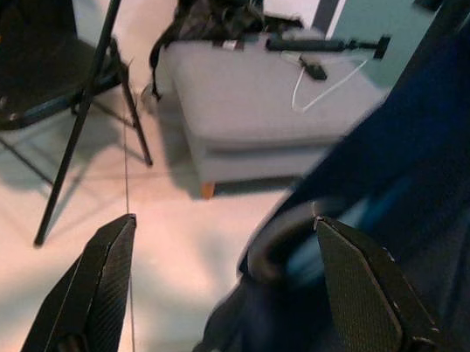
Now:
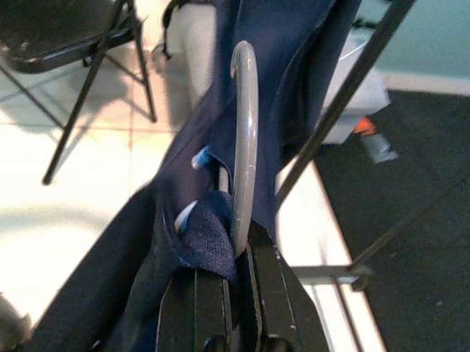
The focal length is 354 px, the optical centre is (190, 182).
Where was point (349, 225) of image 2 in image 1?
hidden
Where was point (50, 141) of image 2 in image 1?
[39, 198]
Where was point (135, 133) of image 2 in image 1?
[132, 179]
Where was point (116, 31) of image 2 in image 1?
[101, 76]
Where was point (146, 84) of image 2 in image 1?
[138, 127]
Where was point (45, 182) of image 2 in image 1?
[37, 243]
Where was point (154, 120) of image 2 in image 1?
[150, 164]
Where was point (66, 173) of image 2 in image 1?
[60, 231]
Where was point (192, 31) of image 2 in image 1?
[181, 68]
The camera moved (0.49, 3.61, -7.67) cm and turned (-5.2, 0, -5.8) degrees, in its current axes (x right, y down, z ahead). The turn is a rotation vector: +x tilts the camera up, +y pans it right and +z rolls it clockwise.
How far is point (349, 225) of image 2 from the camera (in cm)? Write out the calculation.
Same point in image 1: hidden, so can't triangulate
Depth ≈ 98.4 cm
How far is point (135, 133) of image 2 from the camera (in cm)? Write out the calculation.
Same point in image 1: (132, 179)
Lens distortion: small
Corrected for the turn = (132, 179) rotated by (5.2, 0, 5.8) degrees = (134, 141)
Parallax in y = 141 - 133 = 8 px, too small to triangulate
Depth ≈ 110.1 cm
